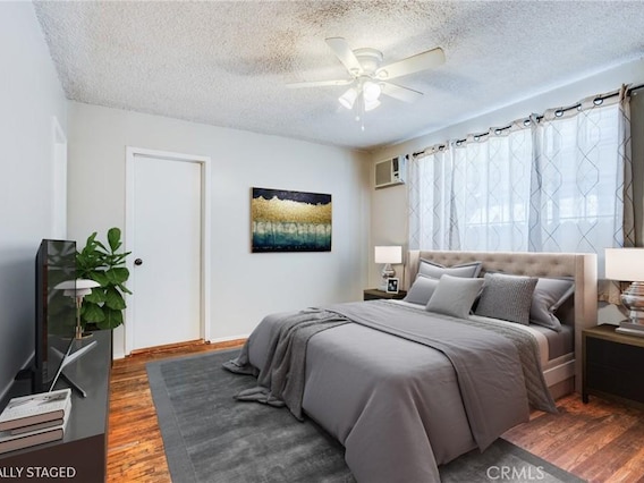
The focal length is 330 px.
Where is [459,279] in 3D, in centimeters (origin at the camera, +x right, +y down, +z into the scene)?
(121, 34, 297)

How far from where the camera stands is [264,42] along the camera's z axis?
89.8 inches

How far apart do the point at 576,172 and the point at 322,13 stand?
247 cm

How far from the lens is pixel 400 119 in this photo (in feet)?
12.6

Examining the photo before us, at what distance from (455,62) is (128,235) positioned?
3440mm

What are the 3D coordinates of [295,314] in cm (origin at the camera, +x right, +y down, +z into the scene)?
(-23, 61, 279)

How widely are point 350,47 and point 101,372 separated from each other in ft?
8.41

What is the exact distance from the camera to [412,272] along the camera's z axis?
4083 mm

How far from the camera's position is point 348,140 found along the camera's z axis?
4575 millimetres

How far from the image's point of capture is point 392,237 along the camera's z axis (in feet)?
15.6

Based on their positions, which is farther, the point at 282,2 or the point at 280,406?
the point at 280,406

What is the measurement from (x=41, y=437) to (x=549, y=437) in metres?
2.53

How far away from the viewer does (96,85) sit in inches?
114

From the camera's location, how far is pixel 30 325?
1.83 m

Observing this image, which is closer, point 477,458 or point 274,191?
point 477,458

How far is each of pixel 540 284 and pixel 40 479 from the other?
3.27 meters

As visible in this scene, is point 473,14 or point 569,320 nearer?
point 473,14

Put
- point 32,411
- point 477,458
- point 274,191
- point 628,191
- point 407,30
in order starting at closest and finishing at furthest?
point 32,411 → point 477,458 → point 407,30 → point 628,191 → point 274,191

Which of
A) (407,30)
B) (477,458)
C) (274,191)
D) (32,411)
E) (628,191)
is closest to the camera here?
(32,411)

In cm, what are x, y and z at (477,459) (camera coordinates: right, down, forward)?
(83, 116, 180)

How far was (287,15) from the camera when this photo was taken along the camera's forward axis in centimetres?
200

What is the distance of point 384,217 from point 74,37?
3.88 metres

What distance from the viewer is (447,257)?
12.3ft
